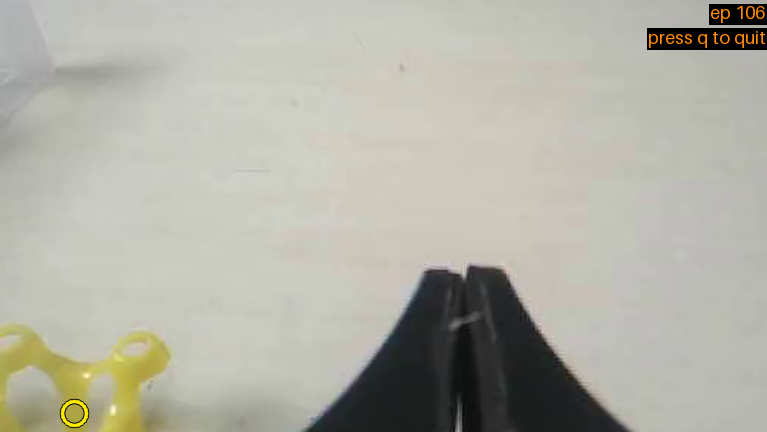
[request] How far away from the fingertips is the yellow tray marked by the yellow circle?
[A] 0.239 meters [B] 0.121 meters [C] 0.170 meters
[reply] A
